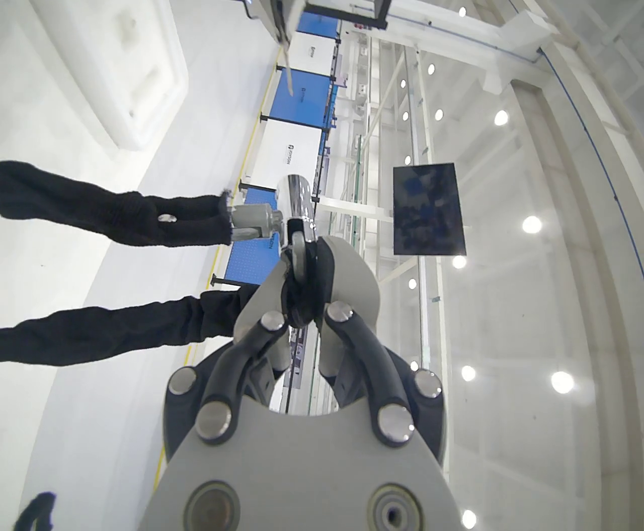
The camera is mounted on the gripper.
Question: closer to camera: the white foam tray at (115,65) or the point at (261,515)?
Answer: The point at (261,515) is in front.

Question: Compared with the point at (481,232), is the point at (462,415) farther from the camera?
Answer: no

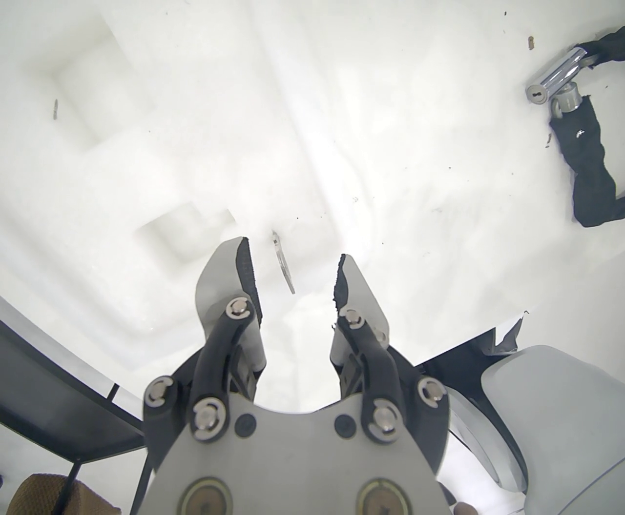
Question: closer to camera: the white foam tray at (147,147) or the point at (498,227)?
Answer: The white foam tray at (147,147) is in front.

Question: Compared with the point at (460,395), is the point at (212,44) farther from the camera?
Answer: no

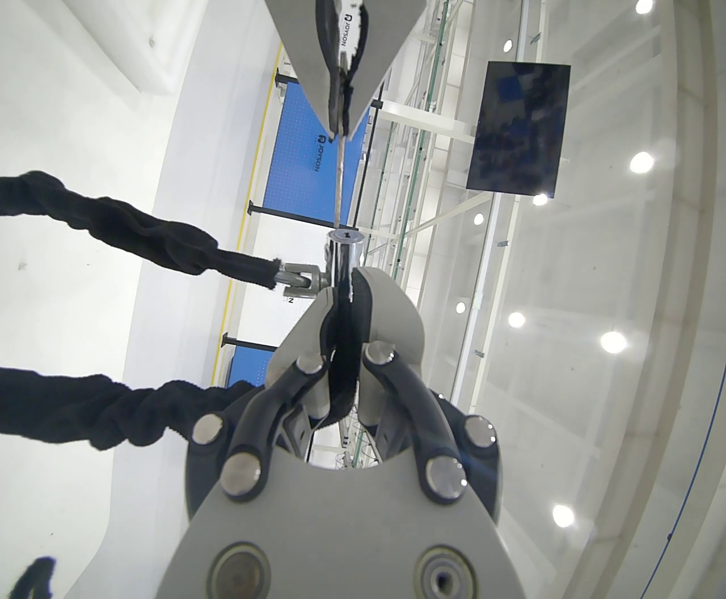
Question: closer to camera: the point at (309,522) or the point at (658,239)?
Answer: The point at (309,522) is in front.

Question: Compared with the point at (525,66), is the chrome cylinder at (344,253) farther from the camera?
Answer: no

